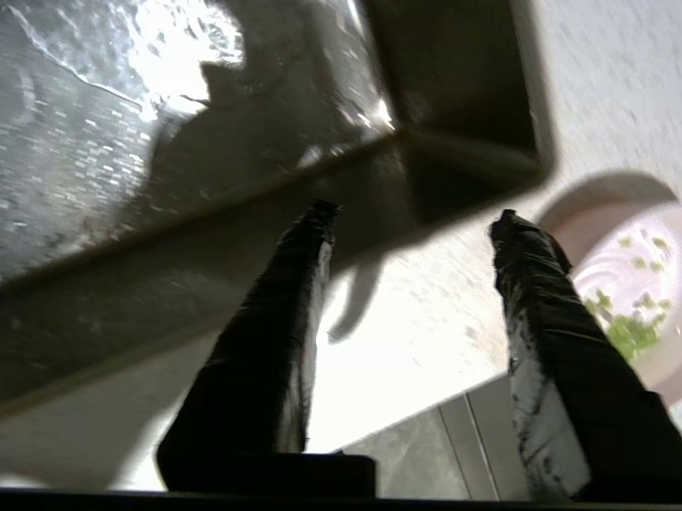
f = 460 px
**Question:** Along the viewing direction, how far away is point 236,158?
**Answer:** 40.1cm

**Question:** What distance separates point 236,158 from point 611,218?
**Answer:** 29.2cm

**Question:** Straight-line distance, point 566,199 to point 201,204?
**Answer:** 29.5cm

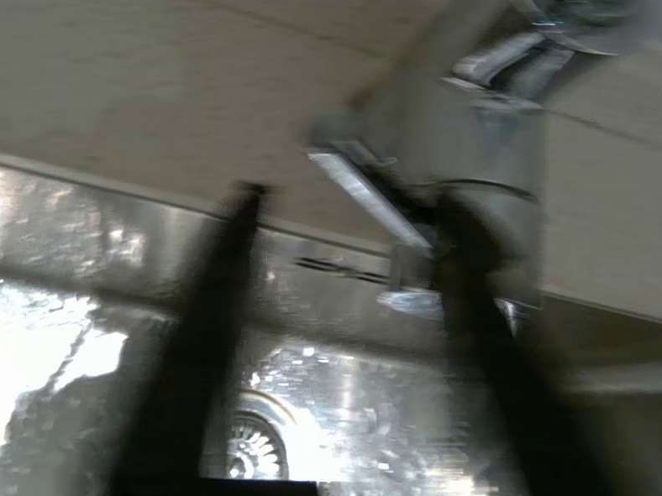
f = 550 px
**Question:** Along the viewing direction, how far away is point 646,68?
**Answer:** 24.0cm

**Question:** What distance separates point 156,10 from point 158,48?
**Answer:** 1.5cm

**Question:** Straight-line distance, point 377,46 to point 646,68?
**Answer:** 11.5cm

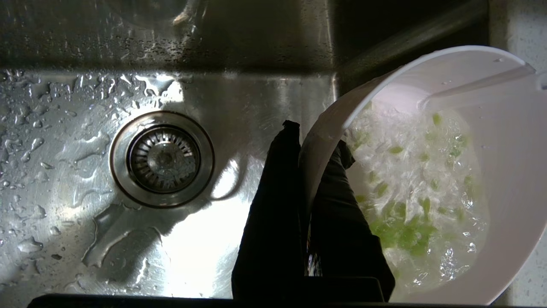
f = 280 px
**Question:** Along the viewing direction, how far away is point 260,70?
**Answer:** 34.5cm

**Question:** What distance separates point 65,276 from point 260,70?
**Answer:** 32.1cm

**Question:** Straight-line distance, point 4,136 to point 316,100?
**Answer:** 34.3cm

